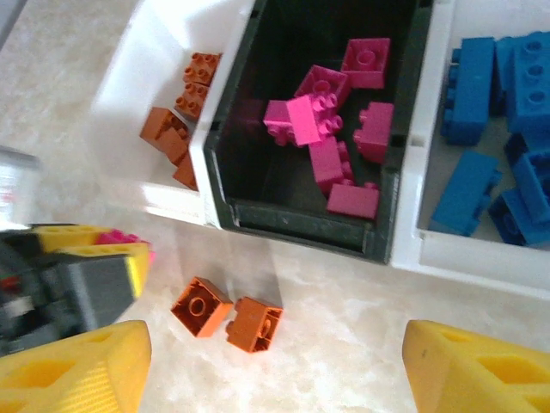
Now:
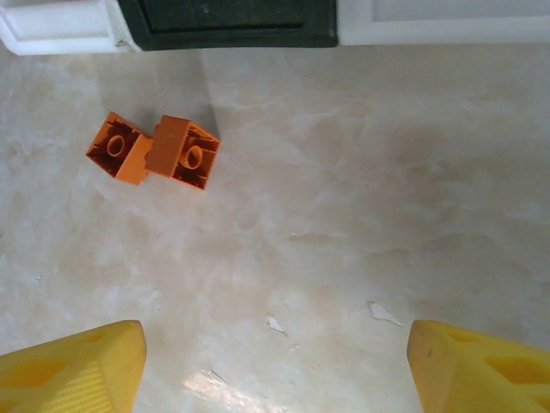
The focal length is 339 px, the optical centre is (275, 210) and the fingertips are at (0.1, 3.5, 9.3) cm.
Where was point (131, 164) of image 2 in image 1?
[210, 325]
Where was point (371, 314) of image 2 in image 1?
out of view
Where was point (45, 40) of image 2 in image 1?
[141, 205]
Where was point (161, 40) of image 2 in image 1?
[244, 231]
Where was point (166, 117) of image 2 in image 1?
[247, 298]
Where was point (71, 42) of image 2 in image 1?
[165, 211]
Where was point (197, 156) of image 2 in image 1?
[266, 326]
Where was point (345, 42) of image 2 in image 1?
[394, 266]
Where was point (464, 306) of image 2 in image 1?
out of view
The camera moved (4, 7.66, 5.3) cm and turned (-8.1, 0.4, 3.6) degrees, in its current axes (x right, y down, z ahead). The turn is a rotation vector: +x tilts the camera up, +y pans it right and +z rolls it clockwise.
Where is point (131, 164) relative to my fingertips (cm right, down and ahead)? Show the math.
Same point in image 1: (210, 325)
Lens distortion: small
Corrected for the turn = (210, 325) rotated by (8.1, -0.4, -3.6) degrees = (216, 278)
Disparity in y = 278 − 164 = 114 px
Pixels from centre = 278 − 210 = 68 px
Depth = (focal length × move down − pixels from centre × move ahead) / disparity = (339 × 7.66 − 68 × 5.3) / 114 = (2596.74 − 360.4) / 114 = 2236.34 / 114 = 19.6 cm
Right of the camera = (x − centre x) × depth / focal length = (131 − 275) × 19.6 / 339 = -8.3 cm
Down from the camera = (y − centre y) × depth / focal length = (164 − 210) × 19.6 / 339 = -2.7 cm
Offset = (right, down, depth) − fingertips = (-8.3, -2.7, 19.6) − (0.1, 3.5, 9.3) = (-8.4, -6.2, 10.3) cm
Would the fingertips close on that exact spot? no
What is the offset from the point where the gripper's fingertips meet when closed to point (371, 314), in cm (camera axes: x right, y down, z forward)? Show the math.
Same point in image 1: out of view, so can't triangulate
Depth by eye ≈ 15.6 cm
Right of the camera = (x − centre x) × depth / focal length = (371 − 275) × 15.6 / 339 = 4.4 cm
Down from the camera = (y − centre y) × depth / focal length = (314 − 210) × 15.6 / 339 = 4.8 cm
Offset = (right, down, depth) − fingertips = (4.4, 4.8, 15.6) − (0.1, 3.5, 9.3) = (4.3, 1.3, 6.3) cm
Would the fingertips close on that exact spot? no
